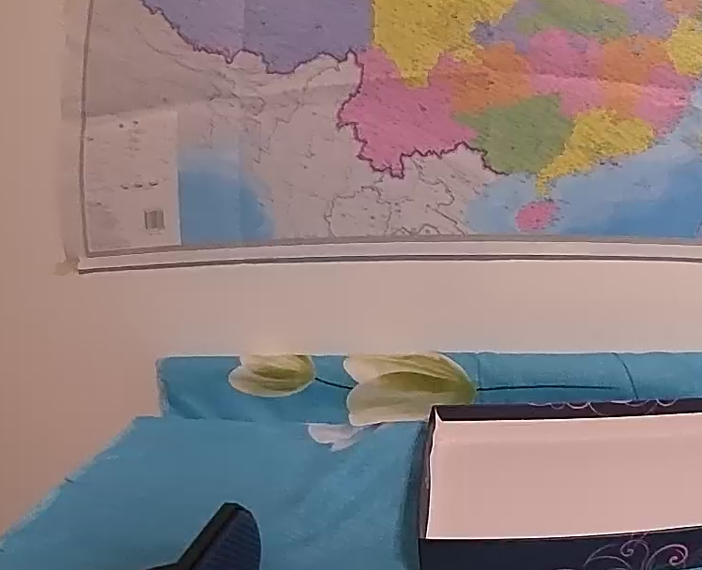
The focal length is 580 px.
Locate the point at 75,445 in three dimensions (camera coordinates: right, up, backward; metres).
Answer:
(-0.369, -0.193, -0.673)

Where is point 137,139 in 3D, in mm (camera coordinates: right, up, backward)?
(-237, 158, -585)

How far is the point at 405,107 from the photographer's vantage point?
1.698ft

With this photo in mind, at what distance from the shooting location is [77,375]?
653 mm

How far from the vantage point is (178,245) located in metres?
0.592

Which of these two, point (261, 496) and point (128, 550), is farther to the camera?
point (261, 496)

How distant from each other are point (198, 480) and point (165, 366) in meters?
0.211

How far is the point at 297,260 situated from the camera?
56.5 centimetres

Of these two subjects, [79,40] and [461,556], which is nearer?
[461,556]

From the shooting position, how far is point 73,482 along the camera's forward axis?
0.408 meters

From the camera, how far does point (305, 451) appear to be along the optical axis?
0.453m

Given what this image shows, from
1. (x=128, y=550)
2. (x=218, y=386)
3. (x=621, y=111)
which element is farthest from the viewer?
(x=218, y=386)

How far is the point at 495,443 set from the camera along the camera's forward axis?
436 mm

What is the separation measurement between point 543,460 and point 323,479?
166 mm

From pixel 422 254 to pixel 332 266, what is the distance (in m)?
0.088

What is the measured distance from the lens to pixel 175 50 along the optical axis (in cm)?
56.0

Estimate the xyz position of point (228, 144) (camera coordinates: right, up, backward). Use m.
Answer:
(-0.127, 0.140, -0.562)

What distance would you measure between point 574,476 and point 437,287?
0.747 feet

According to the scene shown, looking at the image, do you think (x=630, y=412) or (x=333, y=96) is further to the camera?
(x=333, y=96)

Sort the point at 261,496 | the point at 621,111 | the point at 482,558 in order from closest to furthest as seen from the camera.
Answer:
the point at 482,558 → the point at 261,496 → the point at 621,111

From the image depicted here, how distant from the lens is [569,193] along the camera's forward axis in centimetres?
49.7

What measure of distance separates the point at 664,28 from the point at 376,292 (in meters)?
0.377

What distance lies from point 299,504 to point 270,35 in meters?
0.428
